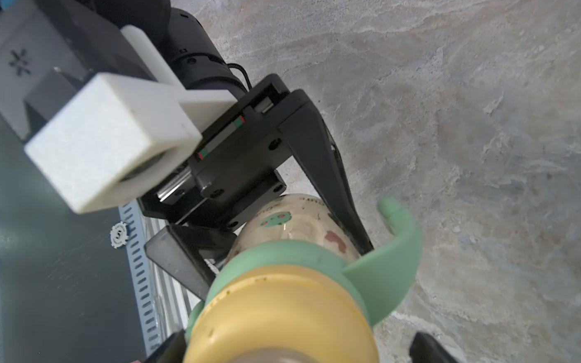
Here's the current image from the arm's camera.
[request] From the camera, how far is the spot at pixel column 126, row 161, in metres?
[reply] Around 0.070 m.
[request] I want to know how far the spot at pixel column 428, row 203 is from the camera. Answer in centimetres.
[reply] Around 28.1 cm.
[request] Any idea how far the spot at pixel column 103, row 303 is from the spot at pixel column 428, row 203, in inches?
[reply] Around 18.9 in.
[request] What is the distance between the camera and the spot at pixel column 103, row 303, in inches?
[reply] Around 17.2 in.
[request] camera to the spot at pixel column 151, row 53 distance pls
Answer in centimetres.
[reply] Around 10.2 cm.
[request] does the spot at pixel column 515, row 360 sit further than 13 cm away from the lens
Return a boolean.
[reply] True
